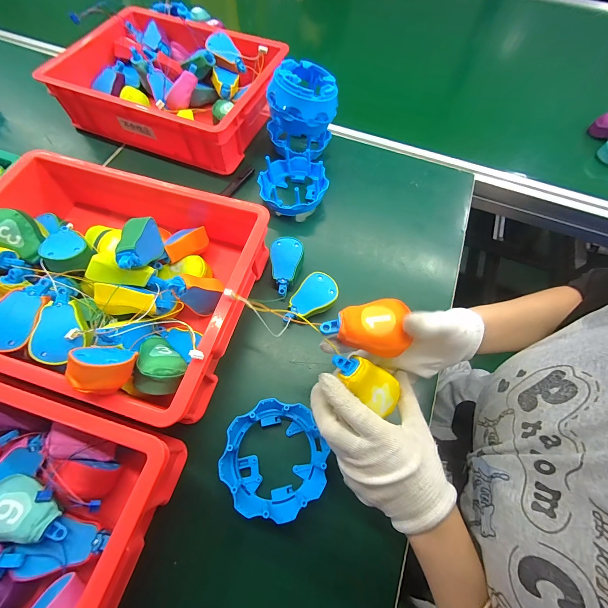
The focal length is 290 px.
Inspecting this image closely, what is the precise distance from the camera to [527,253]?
1202 millimetres

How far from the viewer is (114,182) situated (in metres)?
0.378

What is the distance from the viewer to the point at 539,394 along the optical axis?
22.6cm

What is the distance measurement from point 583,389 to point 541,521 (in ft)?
0.312

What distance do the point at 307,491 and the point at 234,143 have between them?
51.0 cm

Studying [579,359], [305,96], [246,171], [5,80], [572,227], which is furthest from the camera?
[5,80]

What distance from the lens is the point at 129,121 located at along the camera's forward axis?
0.470 m

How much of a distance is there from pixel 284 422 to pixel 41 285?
300mm

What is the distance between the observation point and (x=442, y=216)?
539 millimetres

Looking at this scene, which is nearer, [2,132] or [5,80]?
[2,132]

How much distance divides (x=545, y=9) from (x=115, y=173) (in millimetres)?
1471

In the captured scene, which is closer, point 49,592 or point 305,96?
point 49,592

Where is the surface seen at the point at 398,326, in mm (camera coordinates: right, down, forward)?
(75, 18, 230)

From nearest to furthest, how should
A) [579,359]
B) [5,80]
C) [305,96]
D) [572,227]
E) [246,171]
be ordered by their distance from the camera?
[579,359] → [305,96] → [246,171] → [572,227] → [5,80]

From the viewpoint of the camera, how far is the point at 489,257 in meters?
1.220

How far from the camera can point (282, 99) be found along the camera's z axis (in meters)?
0.410

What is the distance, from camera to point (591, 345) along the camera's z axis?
215mm

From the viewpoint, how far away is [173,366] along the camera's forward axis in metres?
0.286

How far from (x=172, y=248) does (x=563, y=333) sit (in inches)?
16.59

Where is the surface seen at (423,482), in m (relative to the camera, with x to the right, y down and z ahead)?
(0.096, 0.144, 0.233)

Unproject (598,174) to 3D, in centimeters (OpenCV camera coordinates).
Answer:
(61.0, -26.9, 60.2)

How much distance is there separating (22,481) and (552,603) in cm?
40.7

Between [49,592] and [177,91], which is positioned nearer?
[49,592]
